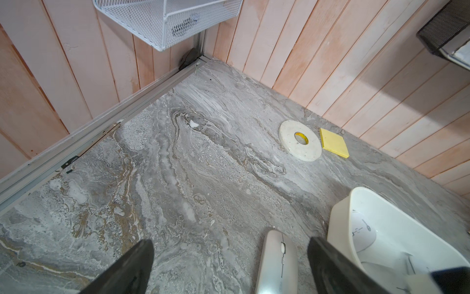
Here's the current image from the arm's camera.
* **the white storage box near (x=164, y=21) forward separation from fingertips along the tool axis:** 20.1 cm
* **tool tip to the silver mouse near (x=278, y=273) along axis:** 6.5 cm
* **the silver mouse near (x=278, y=273) vert. offset from the tool axis, wrist cam:** down by 14.9 cm
* **lateral correction for the silver mouse near (x=278, y=273):** right
